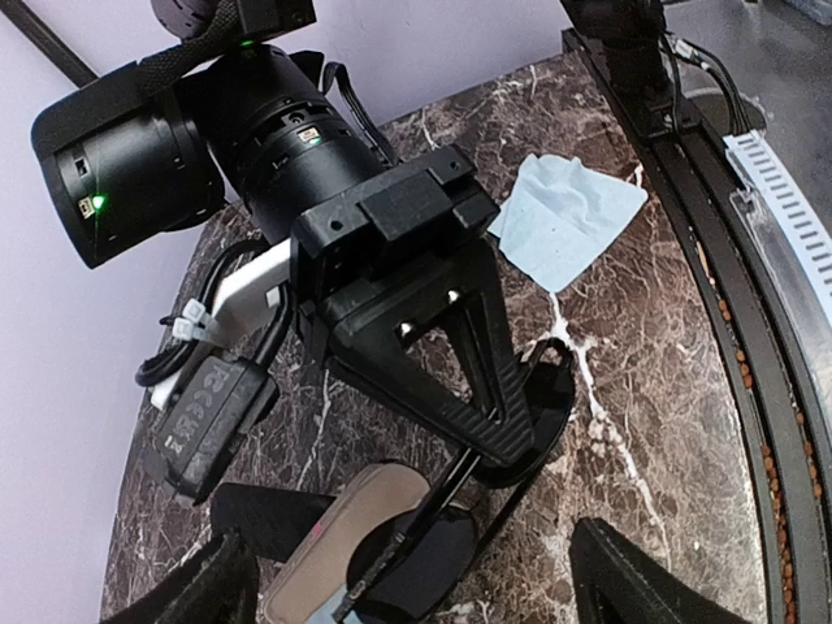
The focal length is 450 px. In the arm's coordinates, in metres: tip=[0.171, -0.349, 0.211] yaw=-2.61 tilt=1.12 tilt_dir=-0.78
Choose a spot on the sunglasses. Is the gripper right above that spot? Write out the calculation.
Sunglasses: pixel (436, 559)
Spot straight below the gripper: (567, 567)
Gap right in the image ~ -0.026 m
Gap up in the image ~ 0.004 m
Image right, in the arm's axes = (cos(yaw), sin(yaw)) = (cos(-2.61), sin(-2.61)) = (-0.862, -0.507)
Image up, in the arm's axes = (-sin(yaw), cos(yaw)) = (0.507, -0.862)
Move = gap right * image right + gap up * image up = -0.026 * (-0.862, -0.507) + 0.004 * (0.507, -0.862) = (0.024, 0.010) m
Target = tip + move = (0.171, -0.349) + (0.024, 0.010) = (0.195, -0.339) m
Distance to move = sqrt(0.024**2 + 0.010**2) = 0.026 m
Lined up (within 0.02 m)? 0.026 >= 0.02, so no
